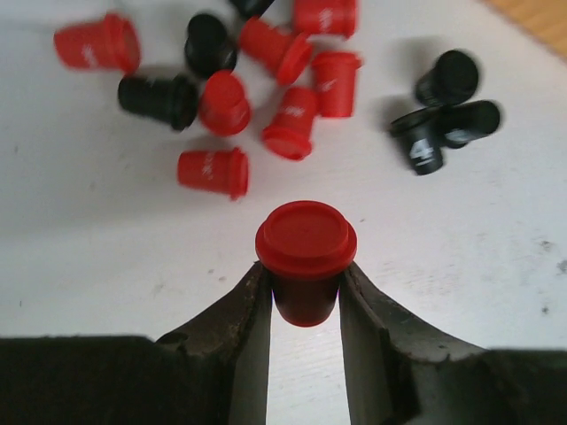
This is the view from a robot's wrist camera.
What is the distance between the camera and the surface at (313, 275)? 4 in
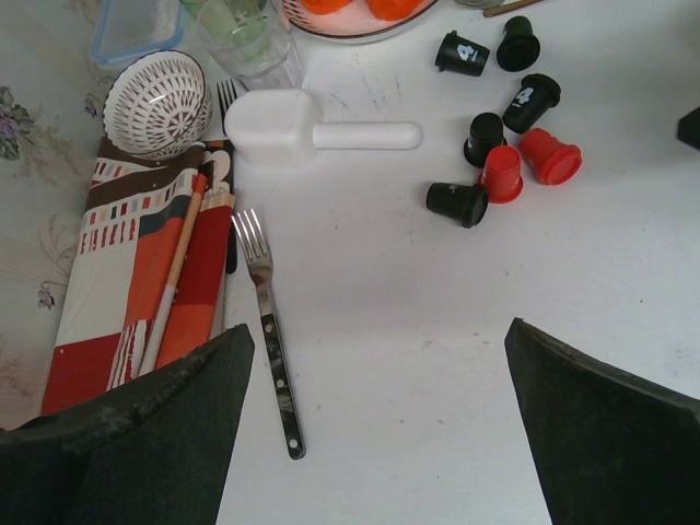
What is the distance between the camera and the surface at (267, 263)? 15 in
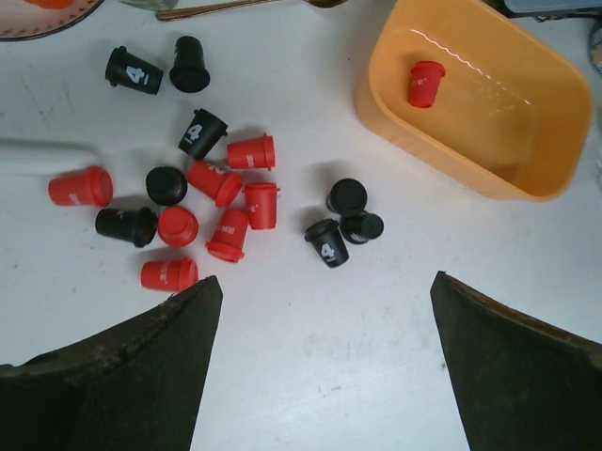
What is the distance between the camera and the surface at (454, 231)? 16 in
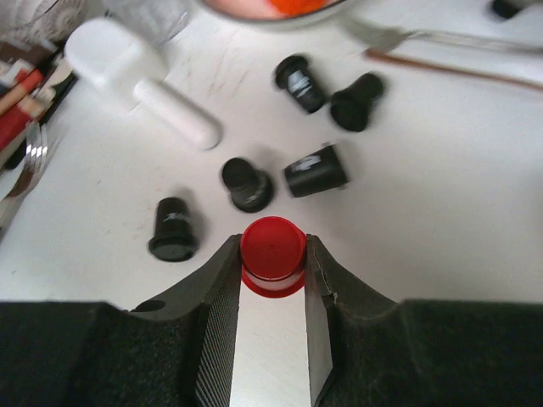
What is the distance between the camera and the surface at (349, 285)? 4 in
